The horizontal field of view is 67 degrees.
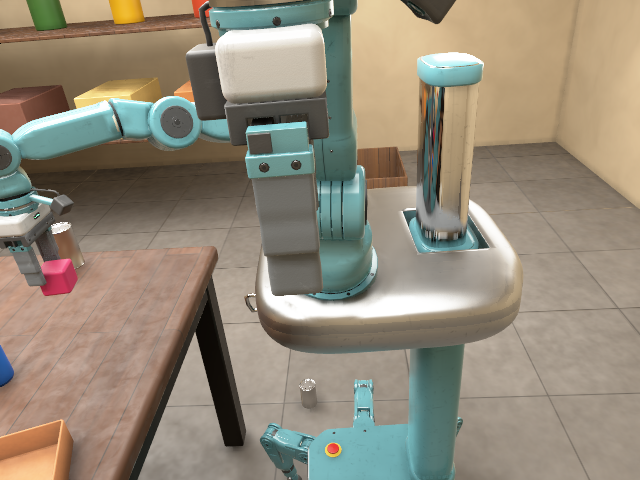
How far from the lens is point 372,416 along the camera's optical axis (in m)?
1.494

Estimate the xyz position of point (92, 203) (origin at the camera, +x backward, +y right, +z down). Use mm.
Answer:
(-3752, -1767, -284)

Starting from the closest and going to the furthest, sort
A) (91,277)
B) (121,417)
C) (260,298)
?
(260,298) → (121,417) → (91,277)

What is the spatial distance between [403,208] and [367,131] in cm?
327.3

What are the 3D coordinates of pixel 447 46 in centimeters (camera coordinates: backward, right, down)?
(-382.9, 101.1, -153.4)

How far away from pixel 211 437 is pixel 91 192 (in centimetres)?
286.3

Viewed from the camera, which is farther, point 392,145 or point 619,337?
point 392,145

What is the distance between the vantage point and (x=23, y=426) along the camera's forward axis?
0.875m

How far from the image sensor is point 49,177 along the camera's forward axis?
171.13 inches

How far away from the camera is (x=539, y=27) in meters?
3.741

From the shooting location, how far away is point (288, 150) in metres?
0.224

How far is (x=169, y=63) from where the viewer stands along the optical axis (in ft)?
12.985

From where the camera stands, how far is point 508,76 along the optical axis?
3927 mm

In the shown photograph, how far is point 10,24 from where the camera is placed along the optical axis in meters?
3.848

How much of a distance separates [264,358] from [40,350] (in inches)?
45.08

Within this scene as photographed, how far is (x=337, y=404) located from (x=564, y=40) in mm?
3455

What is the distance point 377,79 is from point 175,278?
3168 millimetres

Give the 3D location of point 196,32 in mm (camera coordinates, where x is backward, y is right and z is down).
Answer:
(-3835, -980, -1647)

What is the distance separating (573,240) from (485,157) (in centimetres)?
140.2

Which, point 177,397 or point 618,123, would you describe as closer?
point 177,397

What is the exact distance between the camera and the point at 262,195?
0.767ft

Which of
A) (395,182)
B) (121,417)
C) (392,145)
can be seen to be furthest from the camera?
(392,145)

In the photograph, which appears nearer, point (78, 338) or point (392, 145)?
point (78, 338)
